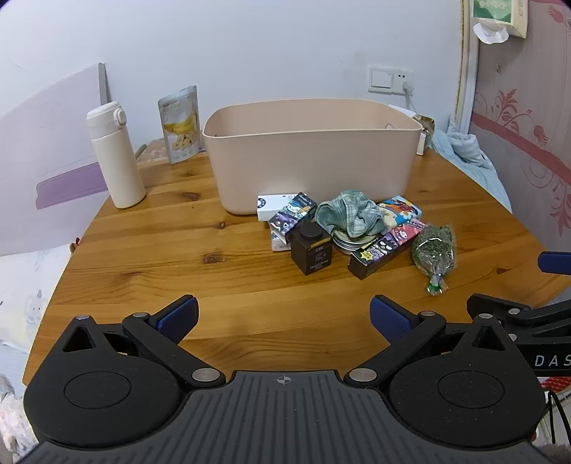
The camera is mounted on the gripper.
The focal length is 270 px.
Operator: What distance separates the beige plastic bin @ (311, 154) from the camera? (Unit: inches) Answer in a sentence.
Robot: The camera sees the beige plastic bin @ (311, 154) at a depth of 11.5 inches.
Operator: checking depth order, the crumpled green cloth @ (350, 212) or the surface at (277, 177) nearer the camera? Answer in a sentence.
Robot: Between the surface at (277, 177) and the crumpled green cloth @ (350, 212), the nearer to the camera turns out to be the crumpled green cloth @ (350, 212).
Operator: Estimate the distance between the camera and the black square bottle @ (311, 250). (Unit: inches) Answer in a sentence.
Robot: The range from the camera to the black square bottle @ (311, 250) is 10.0 inches.
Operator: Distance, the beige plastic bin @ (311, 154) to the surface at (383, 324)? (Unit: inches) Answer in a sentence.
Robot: The Euclidean distance from the beige plastic bin @ (311, 154) to the surface at (383, 324) measures 8.7 inches.
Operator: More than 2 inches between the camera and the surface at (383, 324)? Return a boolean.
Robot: True
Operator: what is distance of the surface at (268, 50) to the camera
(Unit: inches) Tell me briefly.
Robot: The depth at the surface at (268, 50) is 24.0 inches.
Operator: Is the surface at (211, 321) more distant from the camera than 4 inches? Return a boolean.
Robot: True
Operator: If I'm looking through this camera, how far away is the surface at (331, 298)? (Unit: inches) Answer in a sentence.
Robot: From the viewpoint of this photo, the surface at (331, 298) is 9.8 inches away.
